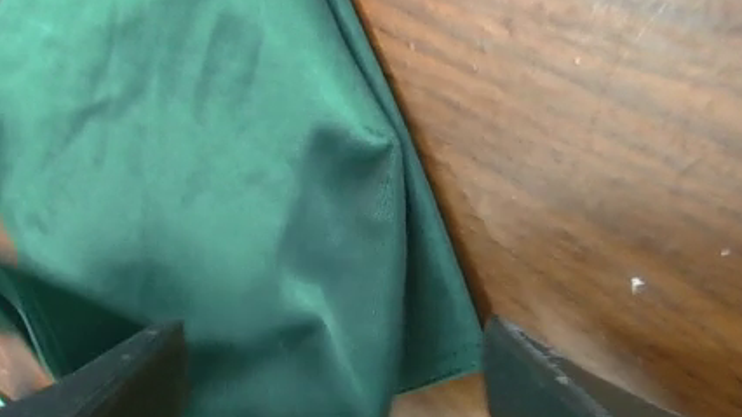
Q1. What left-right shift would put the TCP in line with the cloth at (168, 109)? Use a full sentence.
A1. The side offset from the fingertips to the cloth at (168, 109) works out to 6.3 centimetres left.

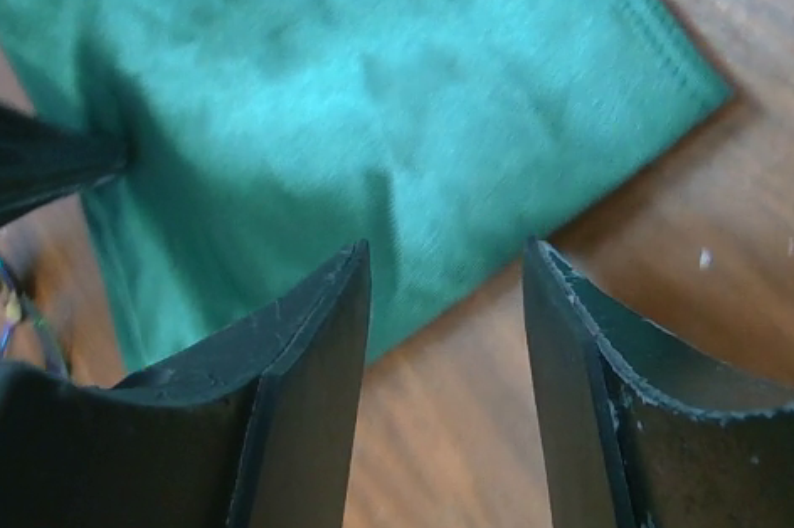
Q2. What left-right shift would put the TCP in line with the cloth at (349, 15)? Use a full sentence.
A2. The side offset from the fingertips to the cloth at (349, 15) works out to 3.3 centimetres left.

